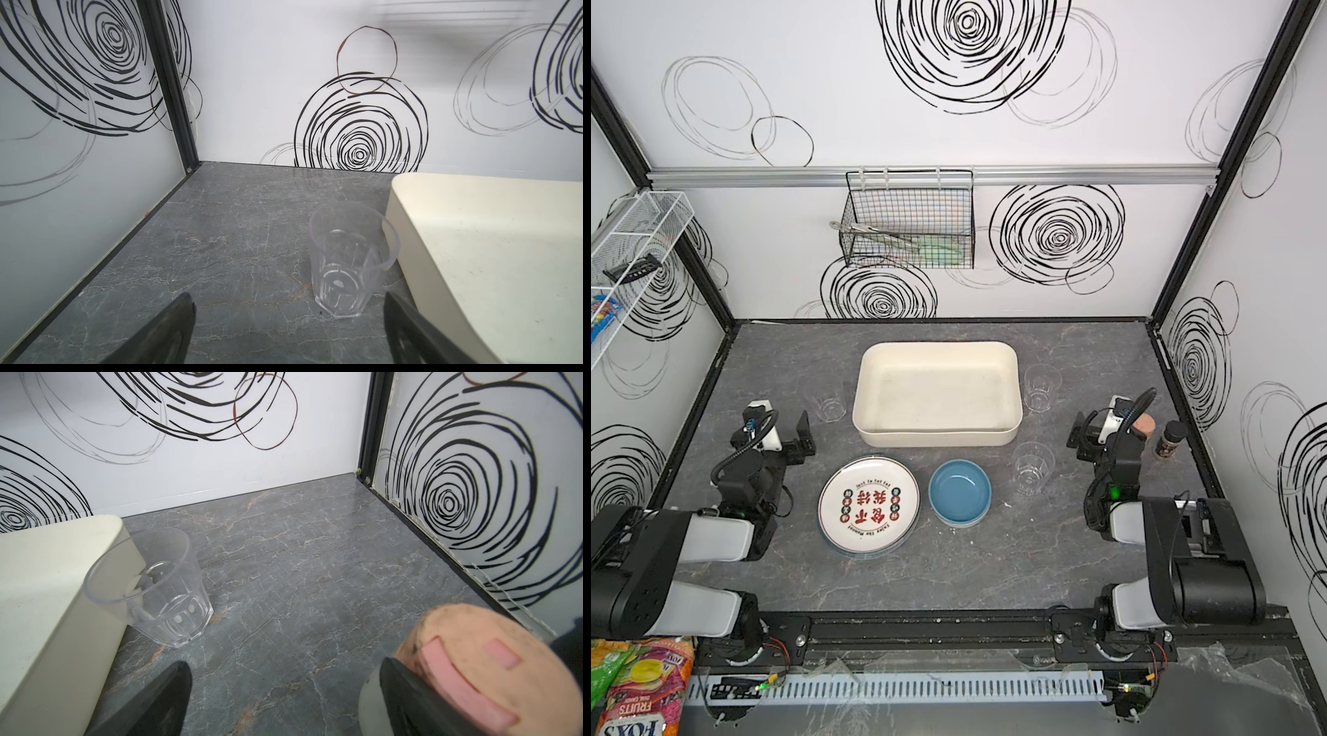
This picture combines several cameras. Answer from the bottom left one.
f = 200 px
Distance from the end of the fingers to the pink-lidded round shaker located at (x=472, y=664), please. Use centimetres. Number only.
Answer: 7.4
